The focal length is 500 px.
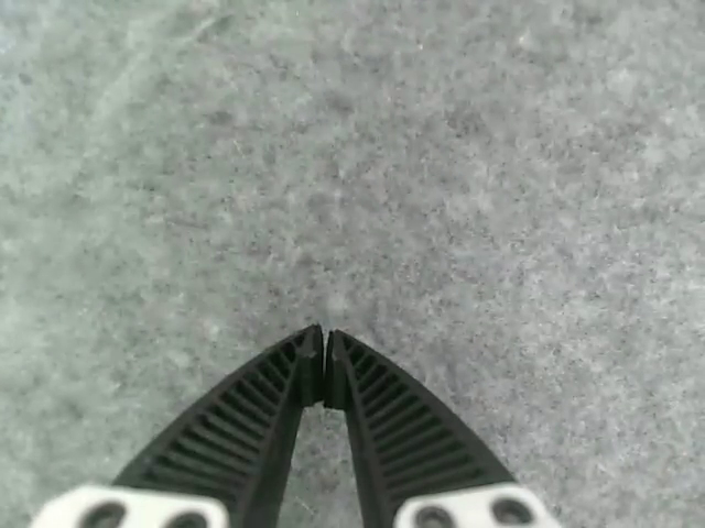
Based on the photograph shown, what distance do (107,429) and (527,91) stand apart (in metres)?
0.149

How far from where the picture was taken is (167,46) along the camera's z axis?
13.8 cm

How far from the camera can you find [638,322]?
0.143 meters

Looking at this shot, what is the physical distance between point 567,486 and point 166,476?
10.8 cm

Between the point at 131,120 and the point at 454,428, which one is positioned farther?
the point at 131,120

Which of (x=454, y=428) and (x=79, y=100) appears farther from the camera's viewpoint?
(x=79, y=100)

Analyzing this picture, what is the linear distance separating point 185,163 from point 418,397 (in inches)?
3.46

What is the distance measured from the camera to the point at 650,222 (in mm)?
147

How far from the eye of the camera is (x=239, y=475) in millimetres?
82

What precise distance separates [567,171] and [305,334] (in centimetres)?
9.0

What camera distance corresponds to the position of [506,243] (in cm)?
14.2

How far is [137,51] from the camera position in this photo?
5.41 inches

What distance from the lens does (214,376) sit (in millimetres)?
130

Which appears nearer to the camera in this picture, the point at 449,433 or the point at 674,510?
the point at 449,433

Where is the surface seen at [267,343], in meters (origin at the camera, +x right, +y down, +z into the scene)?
(-0.025, 0.021, 0.132)

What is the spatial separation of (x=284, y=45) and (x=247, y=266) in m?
0.064

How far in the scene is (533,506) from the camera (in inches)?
2.91

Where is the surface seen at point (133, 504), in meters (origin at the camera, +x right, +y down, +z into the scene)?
(-0.032, 0.034, 0.070)

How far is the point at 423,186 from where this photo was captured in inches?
5.57

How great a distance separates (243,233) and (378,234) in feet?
0.121

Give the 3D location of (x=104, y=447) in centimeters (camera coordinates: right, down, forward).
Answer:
(-6.6, 4.6, 12.7)
